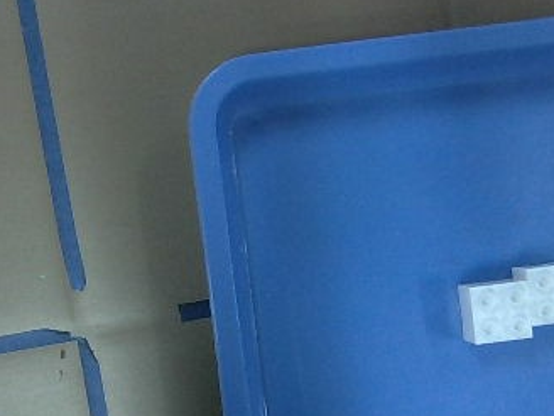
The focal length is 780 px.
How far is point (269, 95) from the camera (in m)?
0.44
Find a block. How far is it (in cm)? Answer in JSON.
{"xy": [495, 315], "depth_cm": 43.1}
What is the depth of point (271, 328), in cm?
45.2
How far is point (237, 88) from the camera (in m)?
0.42
